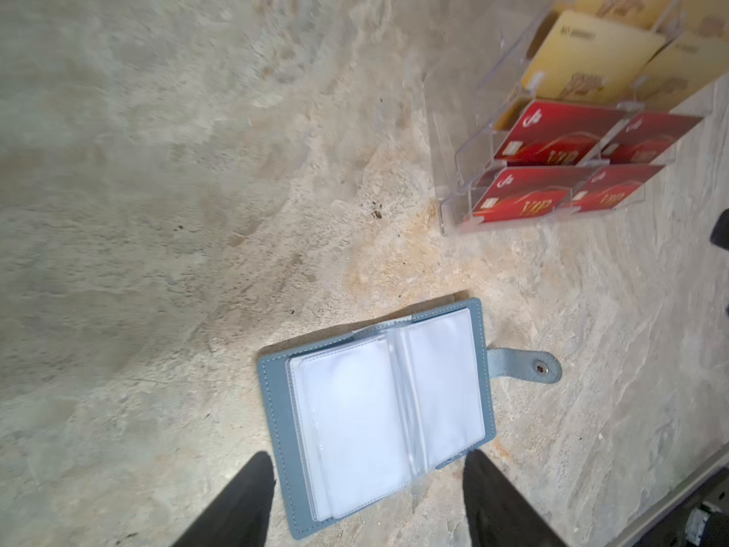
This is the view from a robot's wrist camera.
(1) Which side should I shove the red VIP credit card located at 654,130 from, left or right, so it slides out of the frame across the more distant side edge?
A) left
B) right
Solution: B)
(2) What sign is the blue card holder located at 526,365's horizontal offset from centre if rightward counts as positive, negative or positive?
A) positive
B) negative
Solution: A)
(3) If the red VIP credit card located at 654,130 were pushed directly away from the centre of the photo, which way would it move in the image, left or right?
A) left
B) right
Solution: B)
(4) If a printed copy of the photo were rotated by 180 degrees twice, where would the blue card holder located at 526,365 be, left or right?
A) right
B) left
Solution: A)
